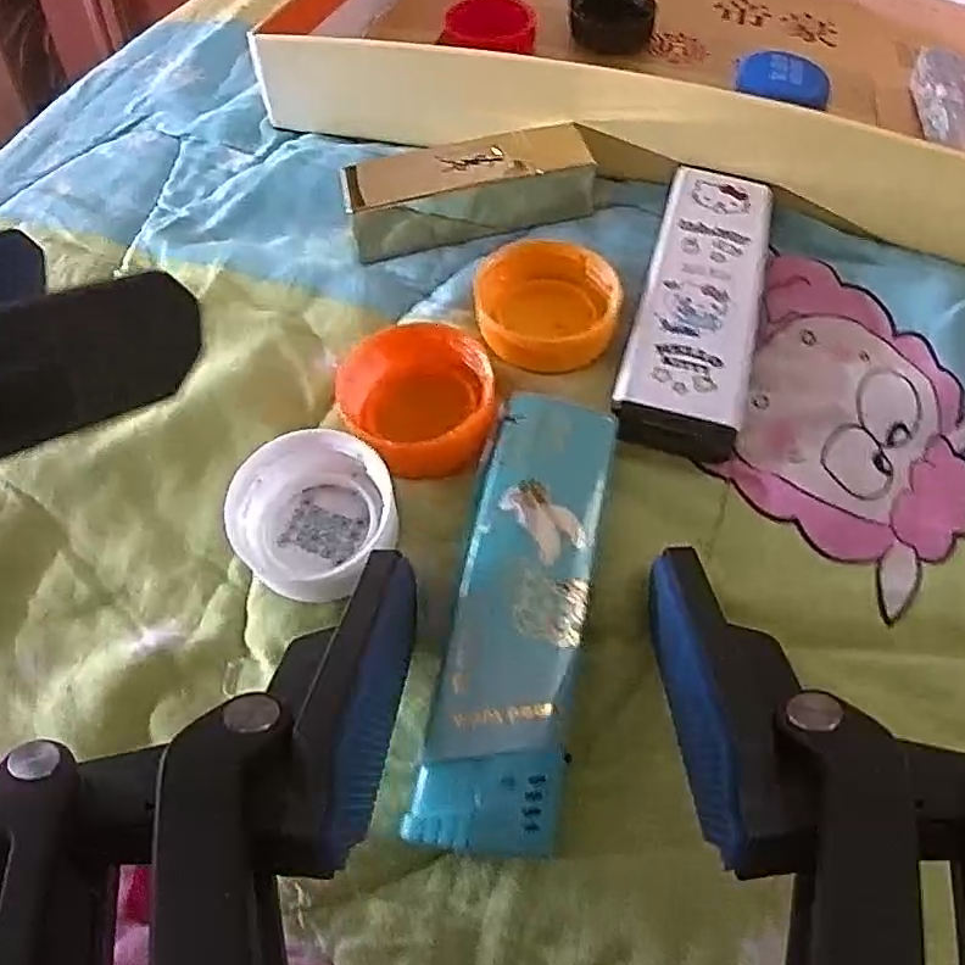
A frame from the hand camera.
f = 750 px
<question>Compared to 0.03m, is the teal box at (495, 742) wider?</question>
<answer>nope</answer>
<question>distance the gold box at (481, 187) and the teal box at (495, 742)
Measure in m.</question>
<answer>roughly 0.122m</answer>
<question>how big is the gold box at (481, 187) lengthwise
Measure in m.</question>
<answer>roughly 0.060m</answer>
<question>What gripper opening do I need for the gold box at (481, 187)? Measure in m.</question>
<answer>roughly 0.024m</answer>
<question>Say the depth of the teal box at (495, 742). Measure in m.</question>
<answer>roughly 0.101m</answer>
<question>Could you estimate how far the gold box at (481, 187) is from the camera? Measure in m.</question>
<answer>roughly 0.172m</answer>
